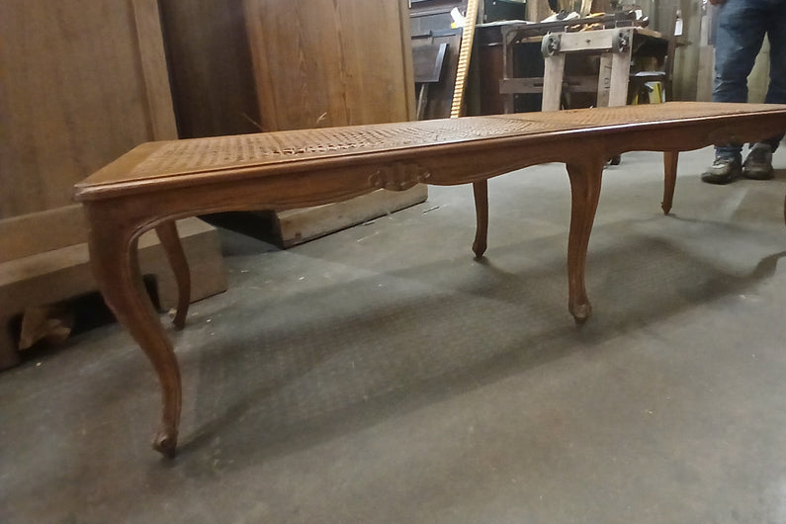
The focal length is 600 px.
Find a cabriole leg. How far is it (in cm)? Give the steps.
Position in the image: (136, 317)
Endpoints: (101, 217), (174, 454)
Apparent size = sqrt((174 - 101)^2 + (454 - 217)^2) = 248 px
Actual size ≈ 42.9 cm
Depth = focal length * actual size / apparent size = 600 * 42.9 / 248 = 103.8 cm
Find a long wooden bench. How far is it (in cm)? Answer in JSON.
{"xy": [390, 168], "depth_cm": 113.8}
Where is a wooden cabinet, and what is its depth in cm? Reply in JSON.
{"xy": [288, 34], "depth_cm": 204.7}
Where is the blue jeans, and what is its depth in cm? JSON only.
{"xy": [759, 21], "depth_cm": 266.8}
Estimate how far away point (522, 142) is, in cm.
127.3
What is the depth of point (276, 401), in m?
1.24
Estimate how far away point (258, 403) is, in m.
1.24
